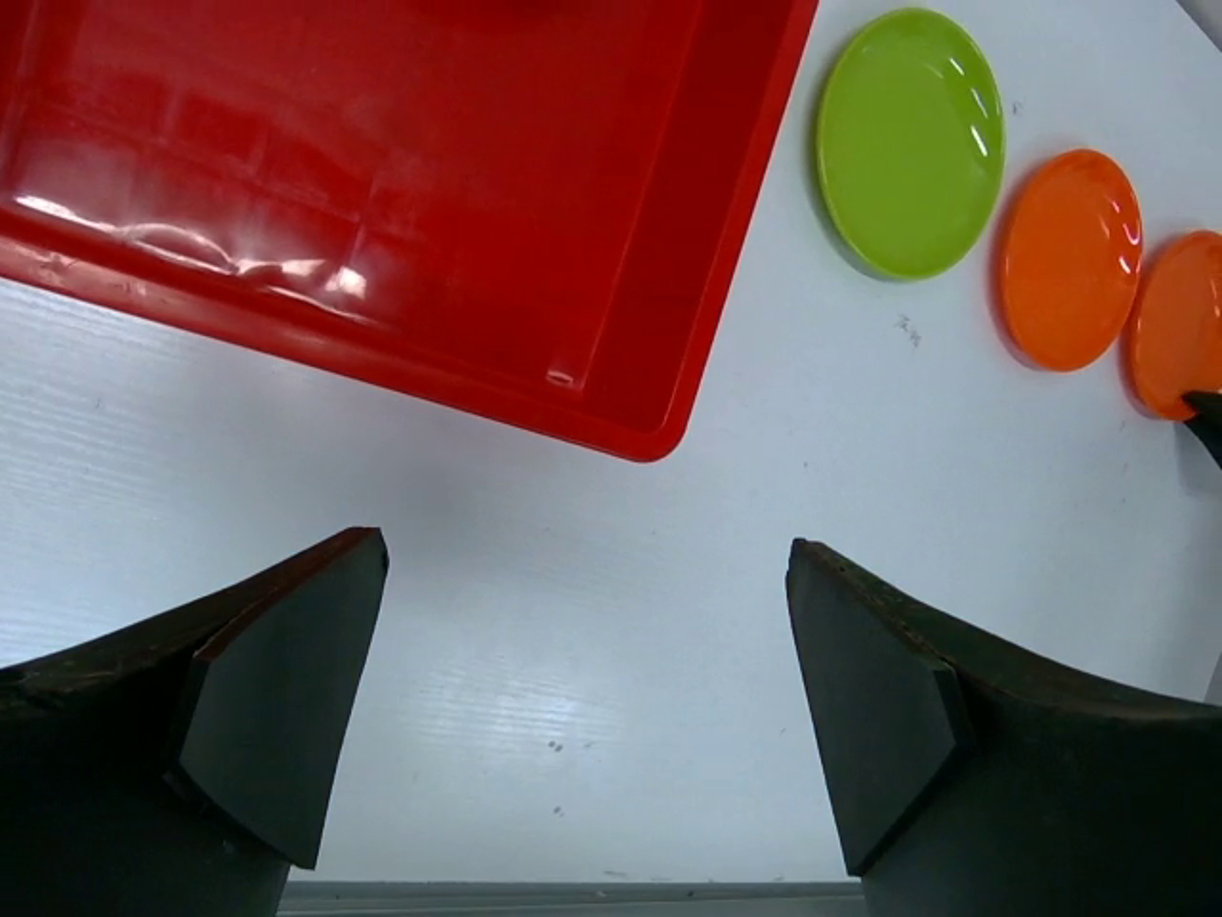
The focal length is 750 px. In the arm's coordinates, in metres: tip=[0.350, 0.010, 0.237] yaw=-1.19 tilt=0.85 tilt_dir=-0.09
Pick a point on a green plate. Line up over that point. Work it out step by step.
Green plate: at (909, 128)
Spot straight below the gripper: (379, 437)
Offset right in the picture ≈ 0.312 m
Offset up in the picture ≈ 0.174 m
Picture right, in the arm's axes = (cos(yaw), sin(yaw)) = (cos(-1.19), sin(-1.19)) = (0.372, -0.928)
Picture up, in the arm's axes = (-sin(yaw), cos(yaw)) = (0.928, 0.372)
Move = offset right × picture right + offset up × picture up = 0.312 × (0.372, -0.928) + 0.174 × (0.928, 0.372) = (0.278, -0.225) m
Goal = tip + move = (0.350, 0.010) + (0.278, -0.225) = (0.628, -0.215) m
Length of the move = √(0.278² + (-0.225)²) = 0.358 m
Lined up already (within 0.02 m)? 0.358 ≥ 0.02, so no
